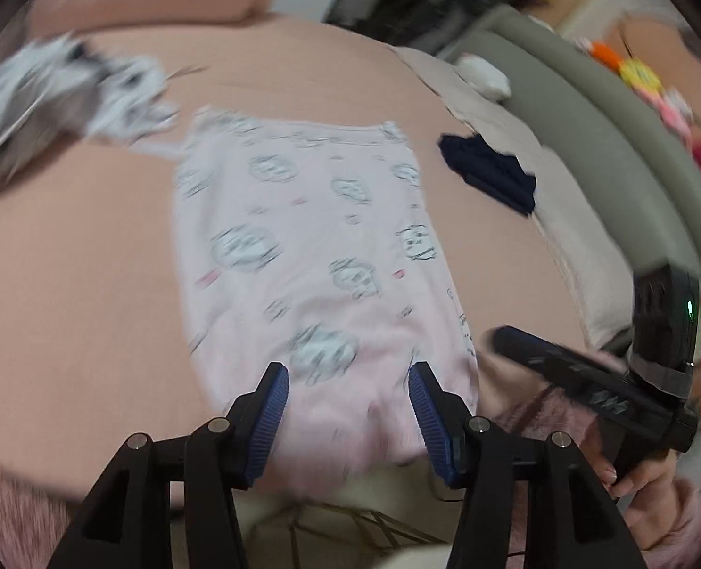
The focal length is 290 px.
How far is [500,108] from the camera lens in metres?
0.82

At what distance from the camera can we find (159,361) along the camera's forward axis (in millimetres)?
139

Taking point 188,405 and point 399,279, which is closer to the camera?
point 188,405

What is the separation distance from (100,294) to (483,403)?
0.31 metres

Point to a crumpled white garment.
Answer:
[70, 89]

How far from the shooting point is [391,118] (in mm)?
436

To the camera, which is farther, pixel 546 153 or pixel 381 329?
pixel 546 153

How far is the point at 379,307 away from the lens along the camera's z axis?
215mm

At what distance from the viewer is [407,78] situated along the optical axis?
2.179ft

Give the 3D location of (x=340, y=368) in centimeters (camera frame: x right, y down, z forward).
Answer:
(-0.6, 5.4, 18.1)

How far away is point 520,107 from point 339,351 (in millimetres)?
1211

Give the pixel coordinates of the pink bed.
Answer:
(70, 273)

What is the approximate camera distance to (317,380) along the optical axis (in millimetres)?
171

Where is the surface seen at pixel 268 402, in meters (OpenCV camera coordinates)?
(-0.028, 0.041, 0.092)

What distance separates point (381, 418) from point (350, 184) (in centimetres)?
21.6

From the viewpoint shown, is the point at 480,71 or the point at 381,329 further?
the point at 480,71

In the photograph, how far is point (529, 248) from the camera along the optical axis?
1.380ft

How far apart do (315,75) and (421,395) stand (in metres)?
0.54

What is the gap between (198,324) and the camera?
157mm
